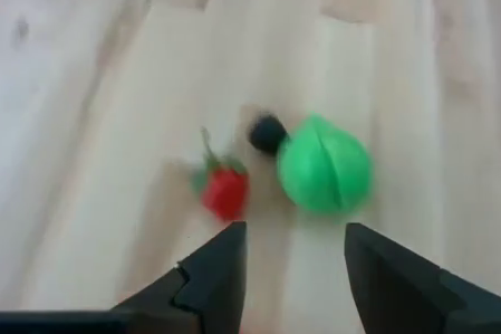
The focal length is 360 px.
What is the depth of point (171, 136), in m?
0.251
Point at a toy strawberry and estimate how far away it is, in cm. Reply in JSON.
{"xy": [220, 181], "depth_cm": 22.0}
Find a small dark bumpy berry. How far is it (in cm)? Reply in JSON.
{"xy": [267, 133], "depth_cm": 24.6}
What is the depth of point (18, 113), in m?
0.243
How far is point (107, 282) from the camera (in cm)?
21.2
